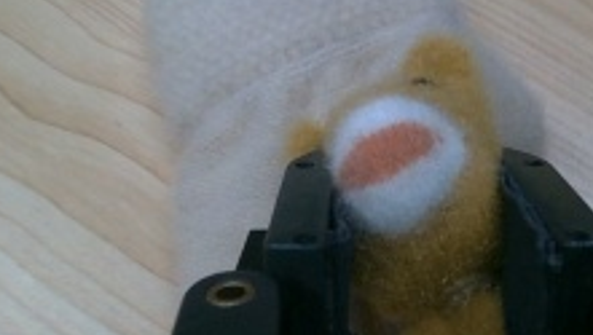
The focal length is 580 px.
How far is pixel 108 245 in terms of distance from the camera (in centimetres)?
14.2

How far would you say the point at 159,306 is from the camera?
0.136 m

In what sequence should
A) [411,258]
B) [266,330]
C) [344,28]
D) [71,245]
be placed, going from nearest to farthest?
[266,330] → [411,258] → [344,28] → [71,245]

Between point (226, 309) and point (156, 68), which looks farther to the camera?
point (156, 68)

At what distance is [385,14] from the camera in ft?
0.402

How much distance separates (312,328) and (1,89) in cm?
12.5

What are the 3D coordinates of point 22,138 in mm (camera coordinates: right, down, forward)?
(-69, -8, 156)

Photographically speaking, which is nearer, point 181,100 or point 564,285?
point 564,285

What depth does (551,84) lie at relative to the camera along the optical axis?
147 mm

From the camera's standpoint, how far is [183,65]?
5.14 inches

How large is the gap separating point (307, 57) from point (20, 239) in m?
0.082

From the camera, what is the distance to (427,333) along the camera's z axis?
3.41 inches

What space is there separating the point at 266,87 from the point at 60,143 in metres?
0.063

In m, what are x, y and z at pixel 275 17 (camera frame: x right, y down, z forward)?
(-0.004, -0.033, 0.127)

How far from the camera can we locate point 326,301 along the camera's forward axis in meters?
0.073

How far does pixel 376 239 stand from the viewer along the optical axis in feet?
0.273

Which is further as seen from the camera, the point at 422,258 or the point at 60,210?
the point at 60,210

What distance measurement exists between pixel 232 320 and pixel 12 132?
11.5cm

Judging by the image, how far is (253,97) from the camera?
0.122m

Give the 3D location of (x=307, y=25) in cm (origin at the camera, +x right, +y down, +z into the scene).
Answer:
(0.3, -3.0, 12.4)

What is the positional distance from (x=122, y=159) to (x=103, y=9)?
4.8 cm

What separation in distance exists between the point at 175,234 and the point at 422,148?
0.074m

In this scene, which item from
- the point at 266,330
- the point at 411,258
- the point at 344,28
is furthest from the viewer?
the point at 344,28
